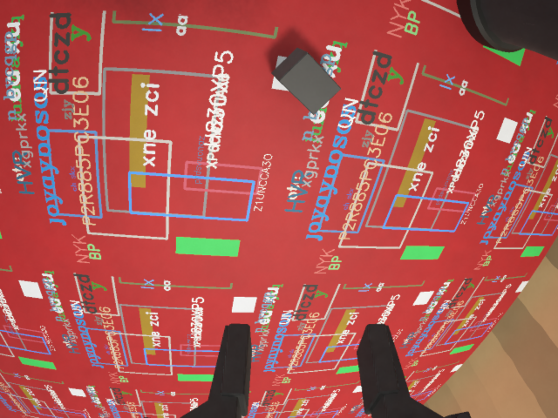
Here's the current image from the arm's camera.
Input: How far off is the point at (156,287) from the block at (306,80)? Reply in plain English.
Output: As the crow flies, the block at (306,80) to the point at (156,287) is 8.9 in.
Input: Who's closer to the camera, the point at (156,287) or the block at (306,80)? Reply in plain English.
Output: Of the point at (156,287) and the block at (306,80), nearest the camera position is the block at (306,80).
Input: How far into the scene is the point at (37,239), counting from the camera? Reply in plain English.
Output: Seen from the camera, the point at (37,239) lies at a depth of 9.8 in.
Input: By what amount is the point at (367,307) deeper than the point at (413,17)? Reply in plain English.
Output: The distance from the camera to the point at (367,307) exceeds that to the point at (413,17) by 6.6 in.
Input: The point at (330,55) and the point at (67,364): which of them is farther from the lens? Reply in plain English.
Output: Between the point at (67,364) and the point at (330,55), the one that lies farther from the camera is the point at (67,364).
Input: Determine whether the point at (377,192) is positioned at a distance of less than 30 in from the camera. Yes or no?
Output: Yes
